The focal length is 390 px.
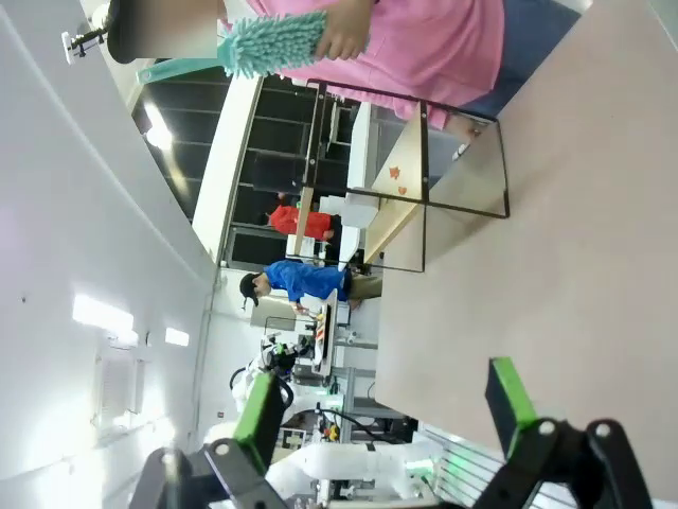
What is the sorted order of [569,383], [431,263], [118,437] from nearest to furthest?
[569,383], [431,263], [118,437]

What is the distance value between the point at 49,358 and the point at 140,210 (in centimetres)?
164.8

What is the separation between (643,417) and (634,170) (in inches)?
10.20

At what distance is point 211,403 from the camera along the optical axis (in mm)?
5754

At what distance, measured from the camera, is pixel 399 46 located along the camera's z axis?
659 millimetres

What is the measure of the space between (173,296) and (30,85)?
10.884 feet

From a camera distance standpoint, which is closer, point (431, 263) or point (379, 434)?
point (431, 263)

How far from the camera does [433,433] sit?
1.023 meters

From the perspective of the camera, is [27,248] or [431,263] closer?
[431,263]

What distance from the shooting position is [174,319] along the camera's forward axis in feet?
14.685

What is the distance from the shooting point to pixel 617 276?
341mm

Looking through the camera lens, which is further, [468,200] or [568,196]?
[468,200]

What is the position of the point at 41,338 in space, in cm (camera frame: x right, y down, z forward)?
(-169.3, 43.3, 178.4)

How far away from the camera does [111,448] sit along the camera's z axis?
2670 mm

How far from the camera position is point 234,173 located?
6.547 m

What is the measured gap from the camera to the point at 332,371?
257.0 centimetres

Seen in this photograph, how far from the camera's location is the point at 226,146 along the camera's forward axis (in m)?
6.536

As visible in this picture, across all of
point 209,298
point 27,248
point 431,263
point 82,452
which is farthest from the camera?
point 209,298

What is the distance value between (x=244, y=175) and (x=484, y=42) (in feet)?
21.076

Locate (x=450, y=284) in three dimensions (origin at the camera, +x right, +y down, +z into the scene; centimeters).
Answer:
(25.5, 4.2, 79.2)

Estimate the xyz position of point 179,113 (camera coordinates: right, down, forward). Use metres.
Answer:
(-2.806, -2.795, 6.422)

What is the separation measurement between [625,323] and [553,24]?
67.8 centimetres

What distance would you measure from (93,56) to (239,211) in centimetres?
491.3
